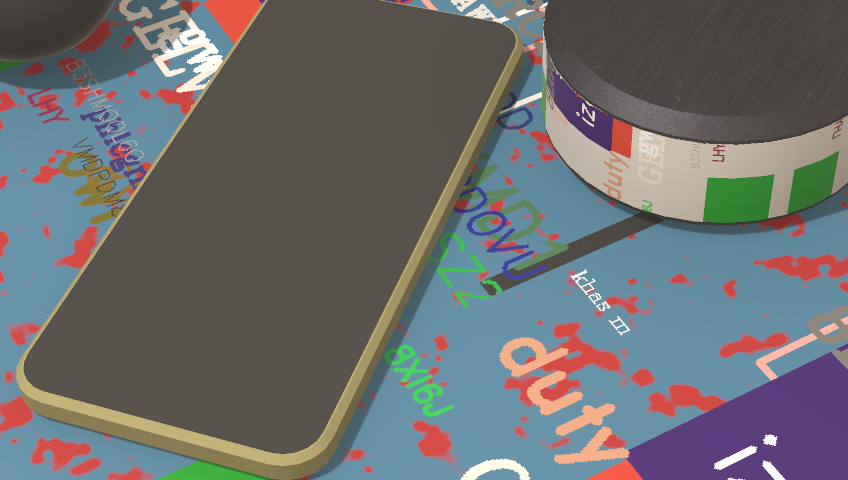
What's the distance to the phone at [277, 236] from the camera position? Round it. Tell me briefly. Maybe 39 cm.
Which is the more distant of the spot at pixel [259, 13] and the spot at pixel [297, 351]? Tell me briefly. I'd go with the spot at pixel [259, 13].
How far away from the viewer does the spot at pixel [282, 198] sit? Round it. Tell me briefly. 40 cm, roughly.
Quick one: depth of the spot at pixel [83, 314]? Round it. Tell me briefly. Roughly 38 cm.
Along the viewing direction, how far away is the spot at pixel [701, 173]? Round it. Tell me briefly. 38 cm.
What's the depth of the spot at pixel [729, 184] in this frame? Round it. Tell me briefly. Around 38 cm.
